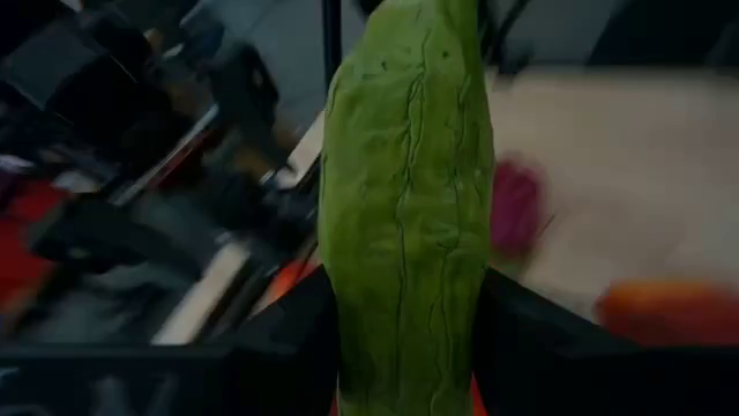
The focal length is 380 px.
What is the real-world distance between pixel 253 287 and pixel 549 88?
516mm

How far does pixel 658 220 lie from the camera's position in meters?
0.335

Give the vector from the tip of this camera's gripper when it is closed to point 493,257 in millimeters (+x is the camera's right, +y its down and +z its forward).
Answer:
(120, 29, 290)

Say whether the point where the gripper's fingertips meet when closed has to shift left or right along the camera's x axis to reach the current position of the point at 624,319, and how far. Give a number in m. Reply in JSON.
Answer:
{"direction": "right", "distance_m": 0.169}

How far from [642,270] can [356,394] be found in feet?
1.117

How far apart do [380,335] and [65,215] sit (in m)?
0.231

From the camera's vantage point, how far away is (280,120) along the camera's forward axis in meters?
0.292

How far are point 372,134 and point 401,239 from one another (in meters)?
0.021

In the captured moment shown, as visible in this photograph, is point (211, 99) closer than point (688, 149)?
Yes

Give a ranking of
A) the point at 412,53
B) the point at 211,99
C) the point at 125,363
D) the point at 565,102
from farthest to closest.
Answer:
the point at 565,102 → the point at 211,99 → the point at 412,53 → the point at 125,363

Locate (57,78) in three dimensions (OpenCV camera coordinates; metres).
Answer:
(-0.176, -0.075, 0.207)

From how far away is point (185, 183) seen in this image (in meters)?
0.268

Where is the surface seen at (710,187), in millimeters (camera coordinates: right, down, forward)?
(299, -21, 326)

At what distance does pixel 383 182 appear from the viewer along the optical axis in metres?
0.073

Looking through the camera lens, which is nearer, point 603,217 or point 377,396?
point 377,396

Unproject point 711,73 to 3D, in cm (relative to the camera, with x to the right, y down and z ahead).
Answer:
(34.3, -14.0, 37.4)

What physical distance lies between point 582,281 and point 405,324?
331mm

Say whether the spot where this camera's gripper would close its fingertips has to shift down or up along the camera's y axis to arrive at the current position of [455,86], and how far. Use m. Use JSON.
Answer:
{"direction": "up", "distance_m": 0.043}

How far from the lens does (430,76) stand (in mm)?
71

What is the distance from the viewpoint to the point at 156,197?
25.6 centimetres

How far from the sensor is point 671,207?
0.335 m

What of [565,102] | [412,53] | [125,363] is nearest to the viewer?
[125,363]

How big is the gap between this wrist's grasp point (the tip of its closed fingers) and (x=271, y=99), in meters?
0.223

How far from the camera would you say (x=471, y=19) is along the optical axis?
0.076 metres

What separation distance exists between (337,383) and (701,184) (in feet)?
1.300

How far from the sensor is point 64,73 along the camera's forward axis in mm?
207
